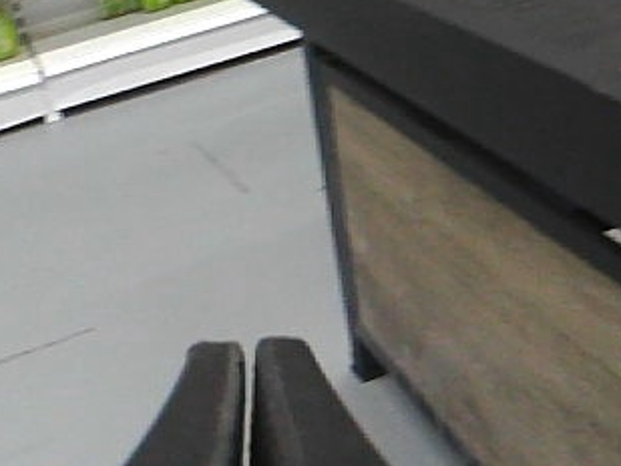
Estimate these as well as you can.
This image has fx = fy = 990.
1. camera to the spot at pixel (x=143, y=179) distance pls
242.8 centimetres
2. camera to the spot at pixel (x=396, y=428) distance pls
150.2 centimetres
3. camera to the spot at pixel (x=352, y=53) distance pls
102.5 centimetres
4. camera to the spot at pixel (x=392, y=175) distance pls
121.9 centimetres
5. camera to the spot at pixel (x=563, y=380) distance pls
96.8 centimetres
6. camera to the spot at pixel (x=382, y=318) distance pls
141.6 centimetres
